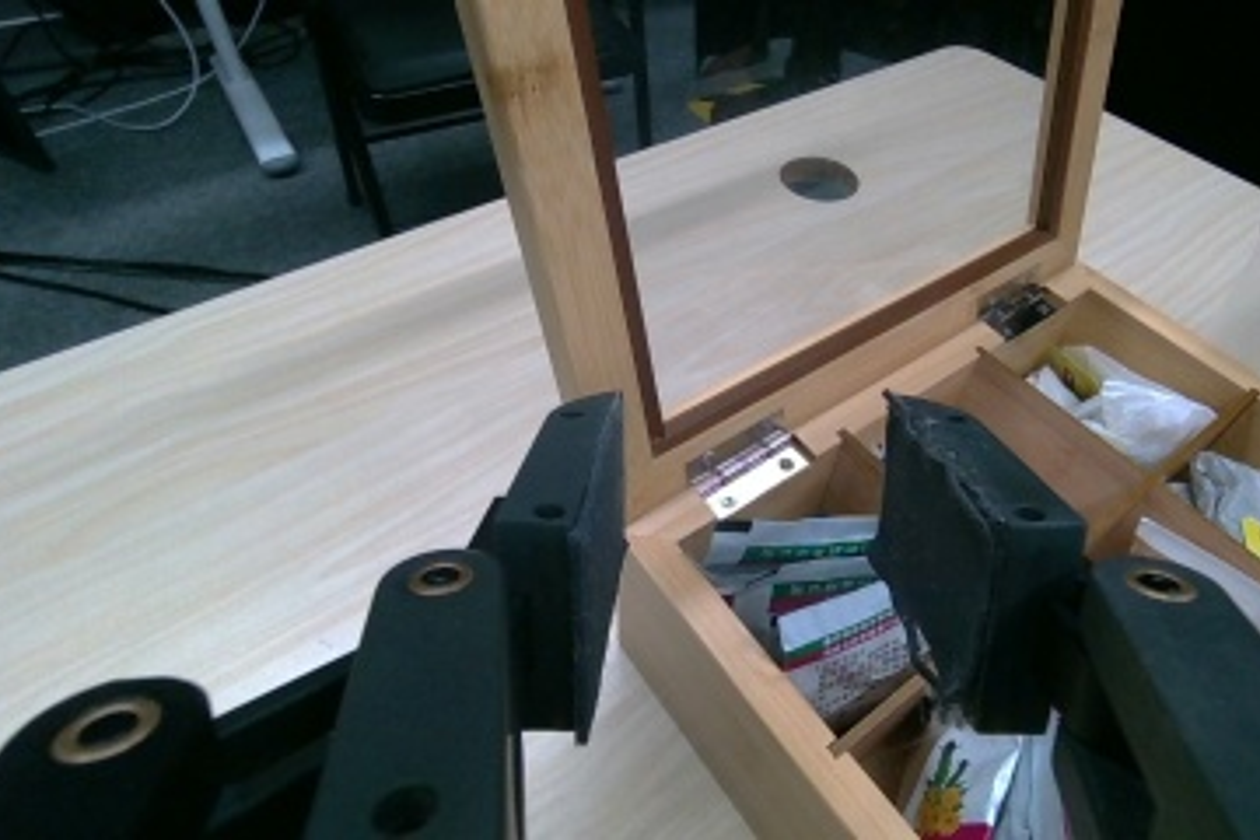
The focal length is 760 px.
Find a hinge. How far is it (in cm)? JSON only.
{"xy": [747, 463], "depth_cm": 23.3}
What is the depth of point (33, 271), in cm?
126.5
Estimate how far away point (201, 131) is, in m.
1.559
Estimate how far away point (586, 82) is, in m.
0.156
